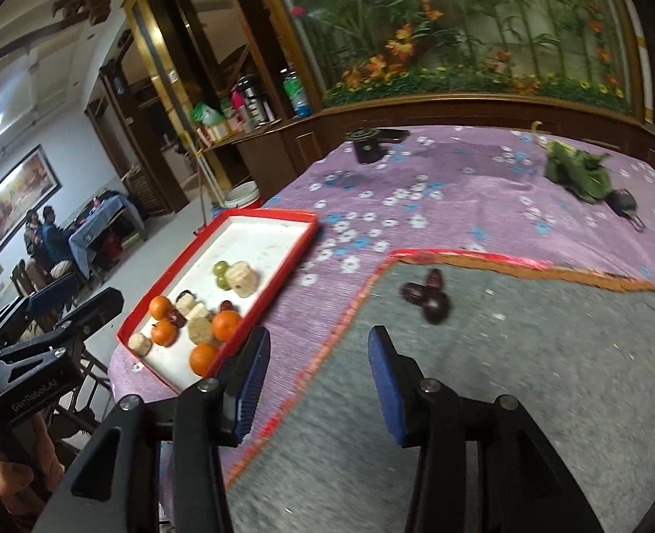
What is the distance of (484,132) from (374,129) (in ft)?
0.889

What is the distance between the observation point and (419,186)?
1.350 ft

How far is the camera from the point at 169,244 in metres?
2.600

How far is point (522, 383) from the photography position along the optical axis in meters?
0.154

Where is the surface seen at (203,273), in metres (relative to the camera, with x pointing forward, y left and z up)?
(0.393, 0.192, -0.011)

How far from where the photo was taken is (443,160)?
45.9cm

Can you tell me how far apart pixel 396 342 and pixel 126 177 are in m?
4.885

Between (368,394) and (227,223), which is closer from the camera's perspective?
(368,394)

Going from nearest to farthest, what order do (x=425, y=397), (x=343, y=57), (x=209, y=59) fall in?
(x=425, y=397), (x=343, y=57), (x=209, y=59)

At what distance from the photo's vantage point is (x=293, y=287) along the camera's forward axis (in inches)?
12.71

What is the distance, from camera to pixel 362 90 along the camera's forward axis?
1.202m

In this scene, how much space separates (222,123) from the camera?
170.7cm

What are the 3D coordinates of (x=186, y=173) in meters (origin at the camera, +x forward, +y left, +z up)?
(4.306, 2.570, 1.694)

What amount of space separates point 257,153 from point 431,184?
145.6 centimetres

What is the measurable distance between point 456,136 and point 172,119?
2328mm

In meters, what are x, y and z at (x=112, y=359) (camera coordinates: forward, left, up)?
(0.307, 0.330, -0.145)

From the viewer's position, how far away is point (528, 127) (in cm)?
84.7

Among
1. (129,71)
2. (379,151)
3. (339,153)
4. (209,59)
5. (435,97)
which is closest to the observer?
(379,151)

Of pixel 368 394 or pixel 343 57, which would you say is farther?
pixel 343 57

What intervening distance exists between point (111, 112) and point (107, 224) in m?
2.058

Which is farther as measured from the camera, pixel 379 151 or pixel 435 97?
pixel 435 97

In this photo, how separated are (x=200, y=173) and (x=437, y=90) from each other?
6.207 feet

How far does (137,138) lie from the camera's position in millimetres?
2647
